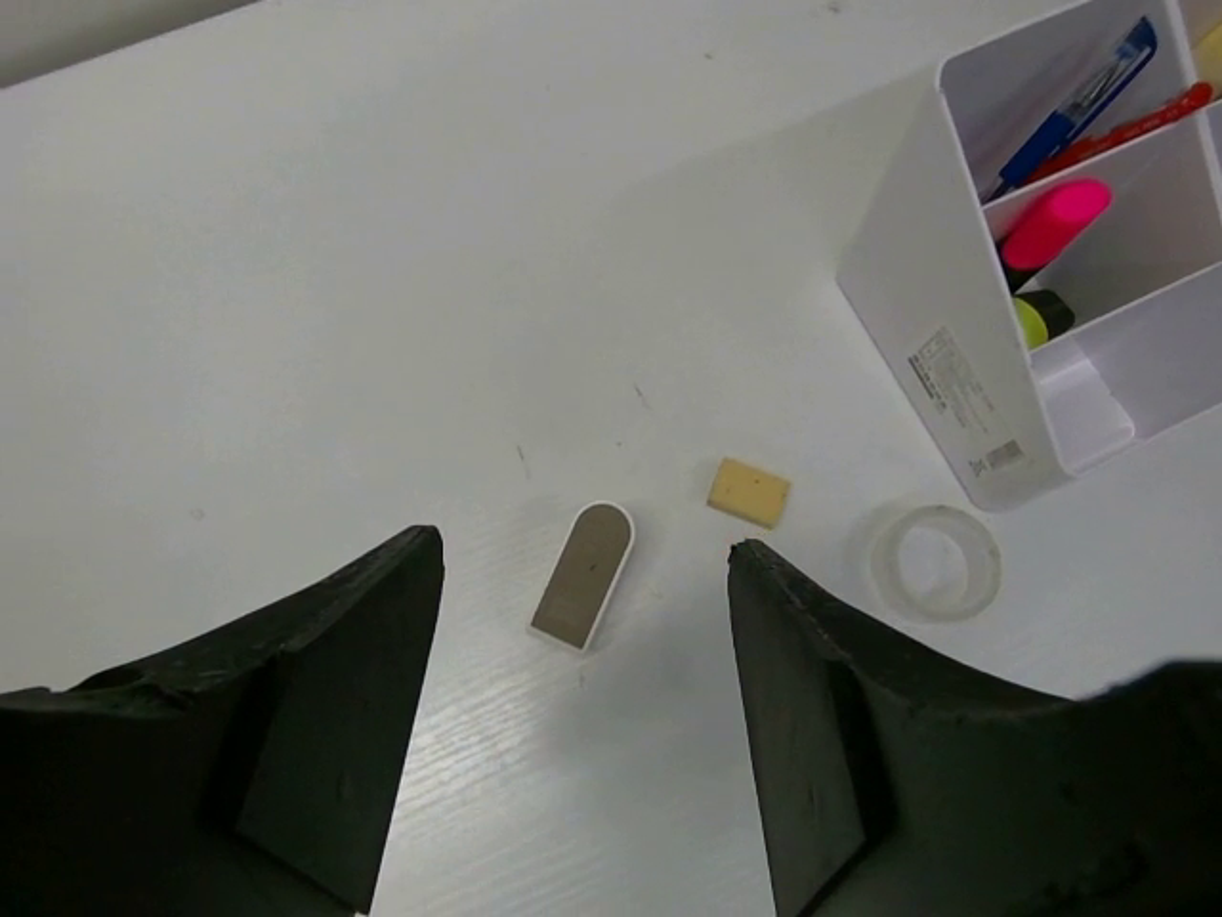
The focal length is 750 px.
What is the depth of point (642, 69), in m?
0.415
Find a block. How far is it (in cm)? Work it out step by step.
Location: (745, 491)
Opposite edges: (714, 480), (784, 506)
Size in the image = √((784 − 714)² + (506 − 480)²) = 75 px
Actual size ≈ 3.3 cm
Depth = focal length × actual size / size in the image = 750 × 3.3 / 75 = 33.0 cm
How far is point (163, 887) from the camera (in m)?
0.064
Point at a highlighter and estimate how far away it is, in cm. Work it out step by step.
Location: (1051, 224)
Opposite edges: (1028, 206), (1067, 246)
Size in the image = √((1067 − 1028)² + (246 − 206)²) = 56 px
Actual size ≈ 2.2 cm
Depth = focal length × actual size / size in the image = 750 × 2.2 / 56 = 29.5 cm
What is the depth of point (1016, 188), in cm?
30.4
